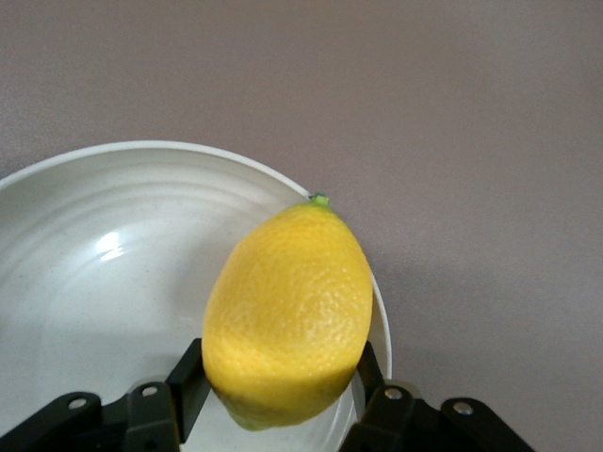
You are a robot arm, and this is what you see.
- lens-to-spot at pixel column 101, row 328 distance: 14.9 cm
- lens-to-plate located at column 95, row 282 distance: 14.8 cm
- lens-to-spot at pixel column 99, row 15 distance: 15.8 cm
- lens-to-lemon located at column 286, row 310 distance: 11.8 cm
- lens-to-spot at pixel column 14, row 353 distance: 14.0 cm
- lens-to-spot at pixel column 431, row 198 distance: 20.4 cm
